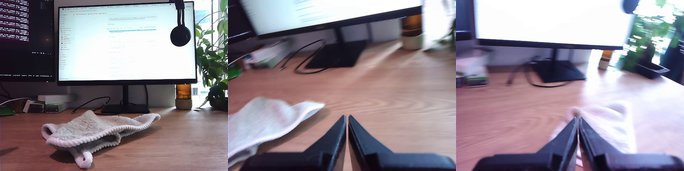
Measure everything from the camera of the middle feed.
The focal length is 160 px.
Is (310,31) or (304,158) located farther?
(310,31)

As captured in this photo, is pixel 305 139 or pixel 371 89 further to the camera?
pixel 371 89

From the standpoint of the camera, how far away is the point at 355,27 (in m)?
0.562

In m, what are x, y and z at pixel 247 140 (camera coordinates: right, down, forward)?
(-0.175, 0.097, 0.292)

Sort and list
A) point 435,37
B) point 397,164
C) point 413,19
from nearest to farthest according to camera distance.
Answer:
1. point 397,164
2. point 413,19
3. point 435,37

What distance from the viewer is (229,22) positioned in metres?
0.543

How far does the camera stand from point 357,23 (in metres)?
0.424

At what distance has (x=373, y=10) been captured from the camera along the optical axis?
1.276ft

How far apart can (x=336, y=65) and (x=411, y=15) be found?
23.2 cm

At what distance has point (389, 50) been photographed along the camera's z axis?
18.78 inches

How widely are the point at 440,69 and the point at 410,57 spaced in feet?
0.286

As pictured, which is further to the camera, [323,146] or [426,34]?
[426,34]

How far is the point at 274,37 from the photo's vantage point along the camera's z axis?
0.553 meters

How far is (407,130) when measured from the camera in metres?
0.250

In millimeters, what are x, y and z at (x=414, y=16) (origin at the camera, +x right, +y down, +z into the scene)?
(172, -172, 400)

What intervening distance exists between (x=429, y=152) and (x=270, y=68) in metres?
0.575

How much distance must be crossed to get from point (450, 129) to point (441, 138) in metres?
0.021

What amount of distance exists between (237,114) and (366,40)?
436 mm

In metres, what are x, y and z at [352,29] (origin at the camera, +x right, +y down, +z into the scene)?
(0.029, -0.202, 0.569)

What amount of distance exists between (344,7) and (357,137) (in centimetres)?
39.0

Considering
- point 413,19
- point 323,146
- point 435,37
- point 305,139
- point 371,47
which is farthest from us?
point 371,47

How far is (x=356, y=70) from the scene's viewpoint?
1.427 ft

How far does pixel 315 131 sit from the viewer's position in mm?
298
